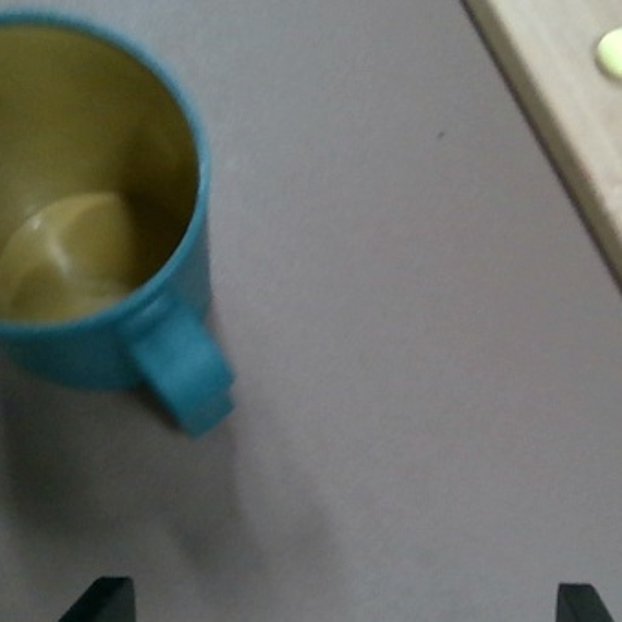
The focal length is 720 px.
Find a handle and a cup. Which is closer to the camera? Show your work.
Handle: pixel (172, 345), depth: about 17.6 cm
Cup: pixel (24, 168), depth: about 22.8 cm
Comparison: 17.6 < 22.8
Answer: handle
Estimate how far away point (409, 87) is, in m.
0.305
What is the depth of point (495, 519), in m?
0.271
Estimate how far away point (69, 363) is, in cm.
19.9
